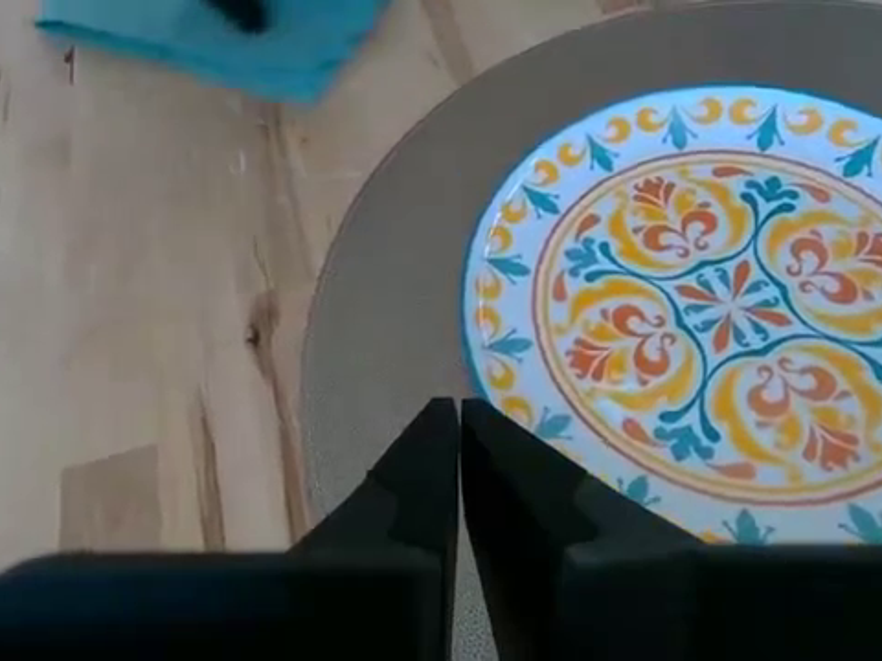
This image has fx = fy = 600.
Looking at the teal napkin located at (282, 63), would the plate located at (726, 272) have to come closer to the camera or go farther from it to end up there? Farther
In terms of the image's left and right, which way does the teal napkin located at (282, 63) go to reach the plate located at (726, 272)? Right
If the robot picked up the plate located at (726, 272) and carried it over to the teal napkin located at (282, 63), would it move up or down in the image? Up
